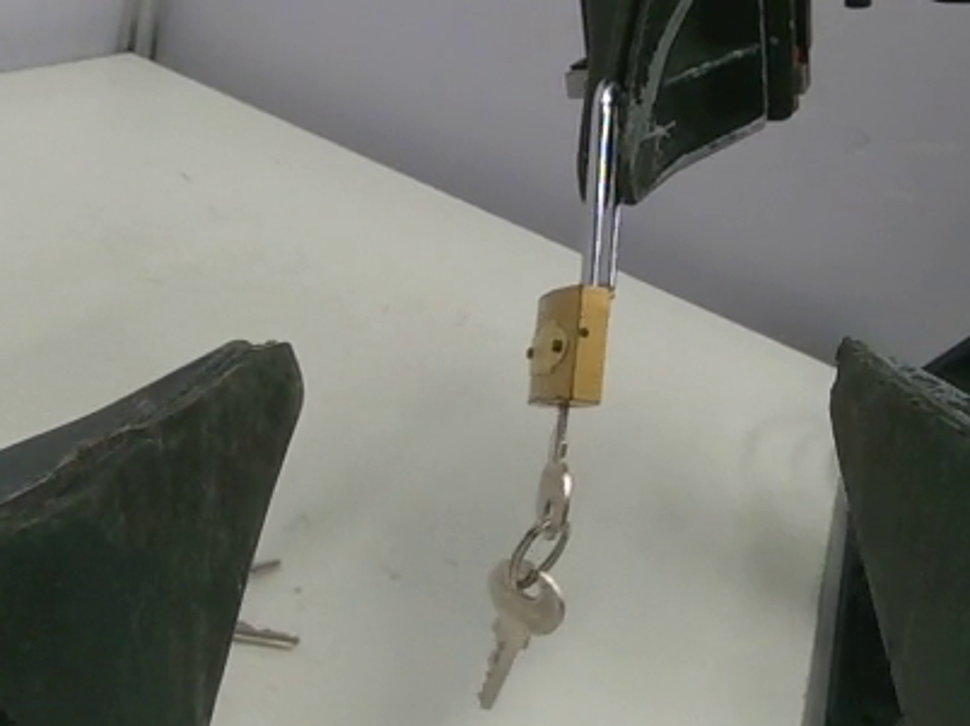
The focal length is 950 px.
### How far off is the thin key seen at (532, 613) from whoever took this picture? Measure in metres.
Looks like 0.224 metres.

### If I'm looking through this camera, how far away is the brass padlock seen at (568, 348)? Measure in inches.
That's 8.3 inches.

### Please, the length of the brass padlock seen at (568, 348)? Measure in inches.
It measures roughly 1.1 inches.

